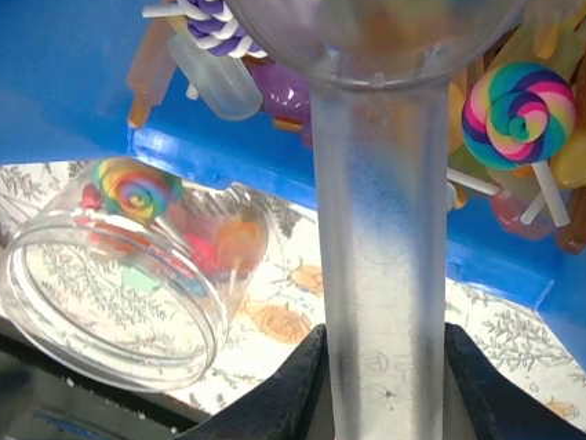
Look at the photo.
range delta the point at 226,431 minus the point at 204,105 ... -0.085 m
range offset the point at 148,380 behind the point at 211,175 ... 0.200 m
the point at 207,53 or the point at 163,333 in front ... The point at 207,53
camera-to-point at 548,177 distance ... 0.139 m
